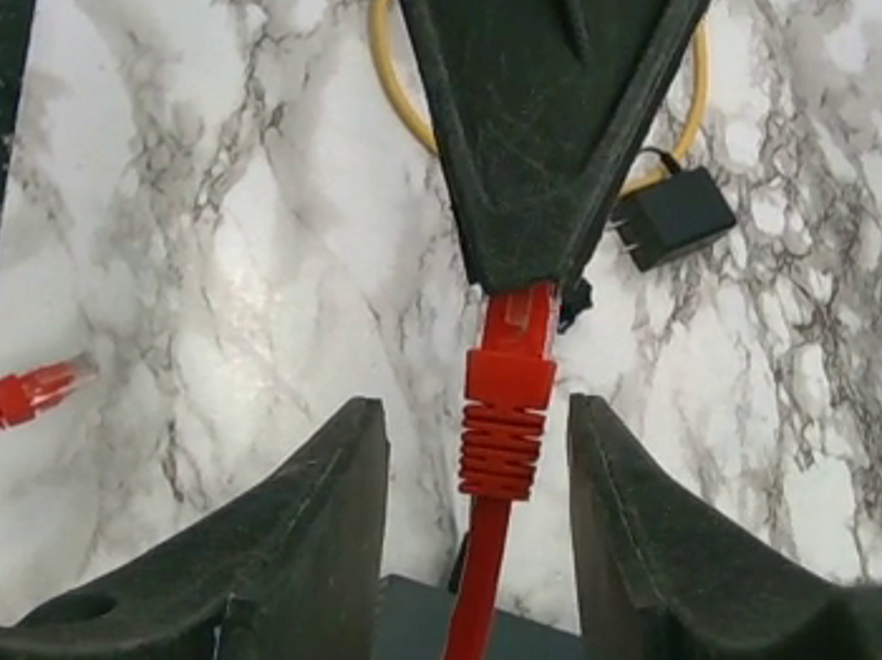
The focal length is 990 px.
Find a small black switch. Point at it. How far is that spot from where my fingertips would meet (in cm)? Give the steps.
Where the fingertips would meet: at (475, 421), depth ≈ 14.9 cm
Small black switch: at (679, 215), depth ≈ 46.5 cm
Forward = object depth - fingertip depth = 46.5 - 14.9 = 31.6 cm
Right of the fingertips ≈ 8.3 cm
Down from the fingertips ≈ -5.5 cm
Straight-line distance = √(forward² + right² + down²) = √(31.6² + 8.3² + (-5.5)²) = 33.1 cm
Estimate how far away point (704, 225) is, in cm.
46.9
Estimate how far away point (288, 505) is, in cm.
10.0
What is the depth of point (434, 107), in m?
0.142
